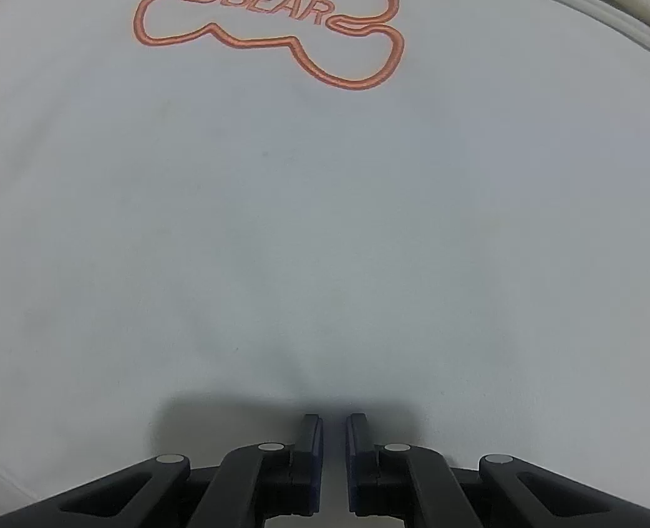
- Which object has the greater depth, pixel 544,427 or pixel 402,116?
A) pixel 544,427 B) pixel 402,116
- B)
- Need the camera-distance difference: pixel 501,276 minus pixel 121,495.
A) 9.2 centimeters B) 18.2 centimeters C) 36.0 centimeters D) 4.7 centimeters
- A)
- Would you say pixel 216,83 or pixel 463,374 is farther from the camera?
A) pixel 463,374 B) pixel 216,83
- B)
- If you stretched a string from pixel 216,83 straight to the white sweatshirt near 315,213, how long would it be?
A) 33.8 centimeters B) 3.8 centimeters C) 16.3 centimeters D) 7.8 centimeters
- D)
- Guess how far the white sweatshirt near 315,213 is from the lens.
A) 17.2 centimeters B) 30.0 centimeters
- A)
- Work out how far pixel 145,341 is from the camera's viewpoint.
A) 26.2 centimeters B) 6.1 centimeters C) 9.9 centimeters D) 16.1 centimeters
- D)
